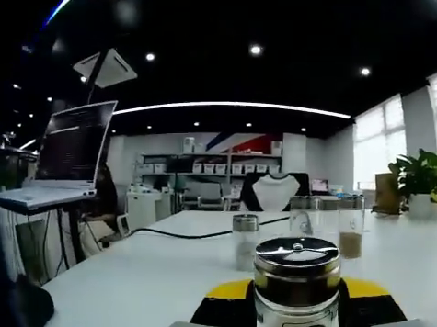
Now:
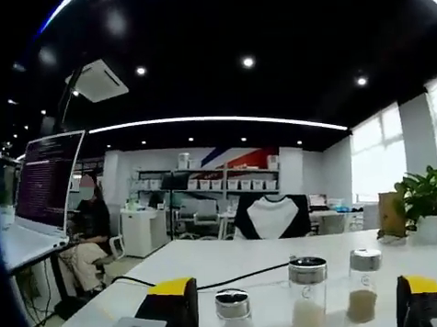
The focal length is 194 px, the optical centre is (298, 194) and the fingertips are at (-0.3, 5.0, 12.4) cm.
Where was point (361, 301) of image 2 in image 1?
[349, 240]
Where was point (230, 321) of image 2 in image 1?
[243, 235]
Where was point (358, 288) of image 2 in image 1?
[347, 231]
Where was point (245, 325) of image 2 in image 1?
[254, 240]
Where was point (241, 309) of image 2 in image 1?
[252, 224]
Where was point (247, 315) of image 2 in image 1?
[257, 231]
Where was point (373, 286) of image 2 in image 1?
[358, 229]
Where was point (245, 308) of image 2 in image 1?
[255, 225]
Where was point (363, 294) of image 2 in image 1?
[351, 235]
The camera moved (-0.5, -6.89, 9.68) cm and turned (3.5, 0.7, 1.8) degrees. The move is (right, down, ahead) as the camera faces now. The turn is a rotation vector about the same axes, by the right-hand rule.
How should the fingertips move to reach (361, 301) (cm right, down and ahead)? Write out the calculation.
In image 1: (349, 240)
Lens distortion: too large to triangulate
Depth ≈ 26.5 cm
Right of the camera ≈ 10.0 cm
Down from the camera ≈ 17.3 cm
Offset = (right, down, depth) - fingertips = (10.0, 17.3, 26.5) - (-0.3, 5.0, 12.4) = (10.3, 12.3, 14.1) cm
Would the fingertips close on that exact spot? no
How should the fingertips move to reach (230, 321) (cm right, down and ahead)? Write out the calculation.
In image 1: (243, 235)
Lens distortion: too large to triangulate
Depth ≈ 18.5 cm
Right of the camera ≈ -8.2 cm
Down from the camera ≈ 15.4 cm
Offset = (right, down, depth) - fingertips = (-8.2, 15.4, 18.5) - (-0.3, 5.0, 12.4) = (-7.9, 10.4, 6.1) cm
Would the fingertips close on that exact spot? no
